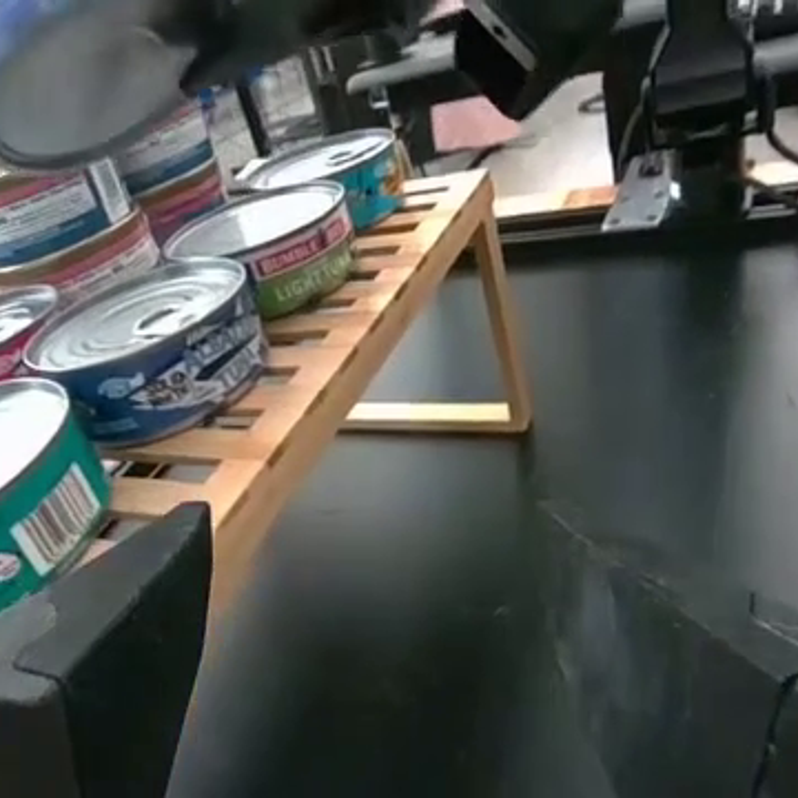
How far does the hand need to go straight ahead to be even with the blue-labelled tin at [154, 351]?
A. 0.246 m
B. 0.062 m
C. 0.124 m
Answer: C. 0.124 m
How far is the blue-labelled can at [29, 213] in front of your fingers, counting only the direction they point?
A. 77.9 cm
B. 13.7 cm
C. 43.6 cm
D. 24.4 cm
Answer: D. 24.4 cm
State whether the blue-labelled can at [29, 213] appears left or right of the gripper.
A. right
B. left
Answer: B. left
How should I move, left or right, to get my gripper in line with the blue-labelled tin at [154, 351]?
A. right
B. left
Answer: B. left
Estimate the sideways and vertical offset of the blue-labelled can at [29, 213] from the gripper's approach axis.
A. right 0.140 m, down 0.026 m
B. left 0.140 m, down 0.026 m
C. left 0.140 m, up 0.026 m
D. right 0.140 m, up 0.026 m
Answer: C. left 0.140 m, up 0.026 m
